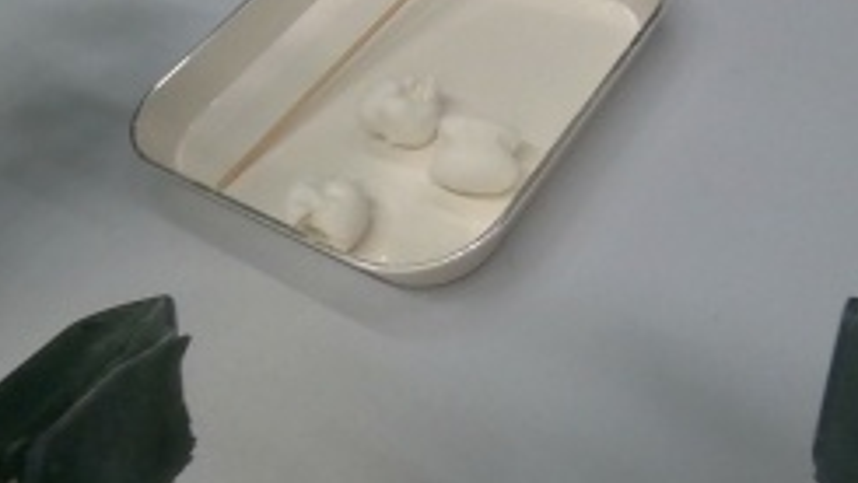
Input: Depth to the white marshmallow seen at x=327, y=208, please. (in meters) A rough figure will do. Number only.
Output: 0.23
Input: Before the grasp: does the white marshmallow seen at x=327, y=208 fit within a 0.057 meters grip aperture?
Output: yes
